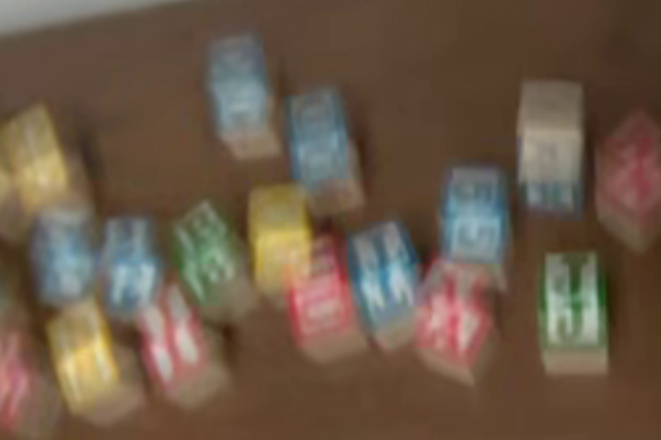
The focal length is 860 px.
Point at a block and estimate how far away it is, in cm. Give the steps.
Location: (575, 288)
Edges: (541, 313), (607, 313)
Apparent size = 607 - 541 = 66 px
Real size ≈ 3.0 cm
Distance from the camera = focal length × real size / apparent size = 860 × 3.0 / 66 = 39.1 cm
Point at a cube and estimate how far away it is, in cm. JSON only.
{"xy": [638, 162], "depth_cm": 41.3}
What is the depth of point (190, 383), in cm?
43.4
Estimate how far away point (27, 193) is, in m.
0.492
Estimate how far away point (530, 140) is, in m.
0.431
